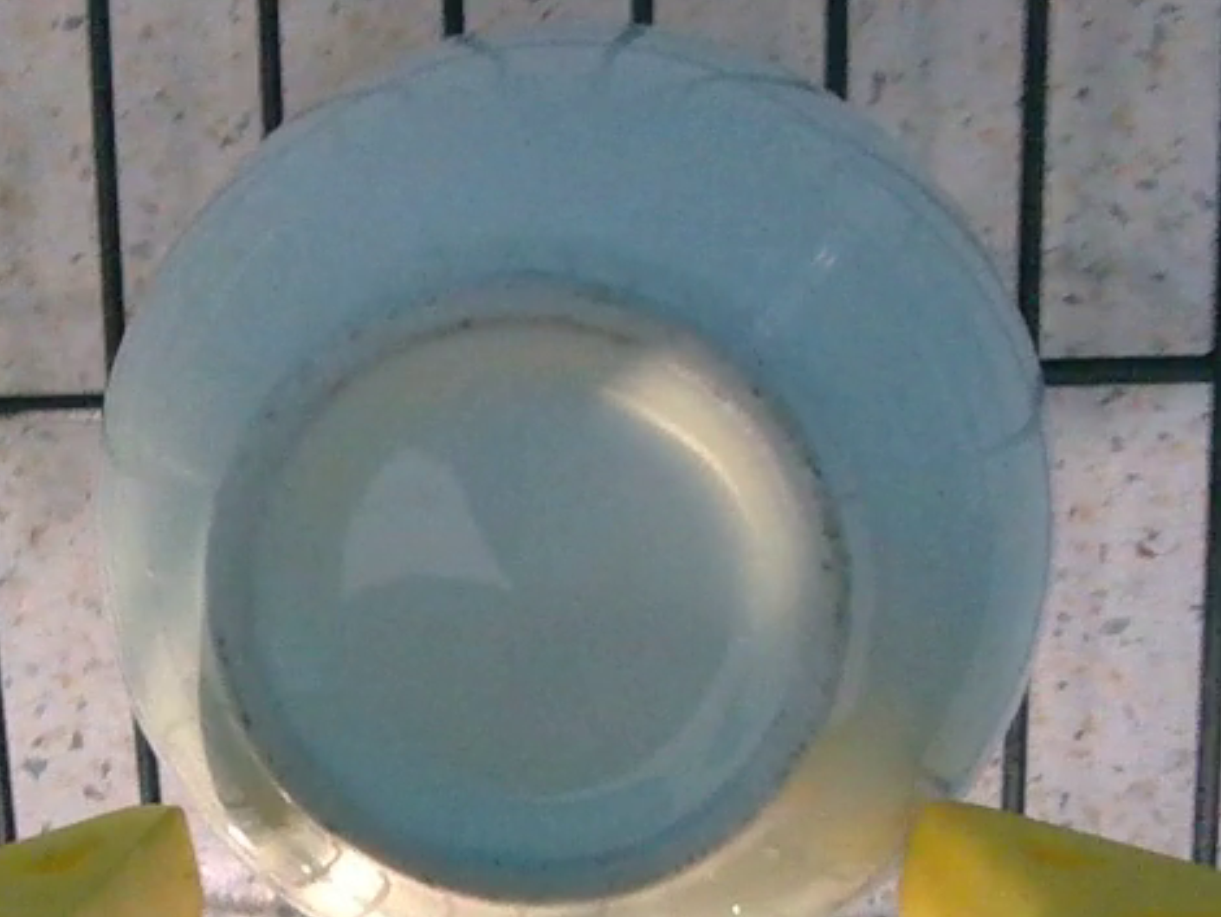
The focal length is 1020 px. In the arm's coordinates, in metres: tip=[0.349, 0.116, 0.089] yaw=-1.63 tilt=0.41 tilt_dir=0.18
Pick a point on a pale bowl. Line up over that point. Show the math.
Pale bowl: at (570, 510)
Going straight down, the gripper lands at: (549, 858)
Gap right in the picture: about 0.003 m
Gap up in the picture: about 0.033 m
Picture right, in the arm's axes = (cos(yaw), sin(yaw)) = (cos(-1.63), sin(-1.63)) = (-0.059, -0.998)
Picture up, in the arm's axes = (-sin(yaw), cos(yaw)) = (0.998, -0.059)
Move = gap right * picture right + gap up * picture up = 0.003 * (-0.059, -0.998) + 0.033 * (0.998, -0.059) = (0.033, -0.005) m
Goal = tip + move = (0.349, 0.116) + (0.033, -0.005) = (0.382, 0.111) m
Distance to move = sqrt(0.033^2 + (-0.005)^2) = 0.033 m
Lined up before moving (within 0.02 m)? 0.033 >= 0.02, so no
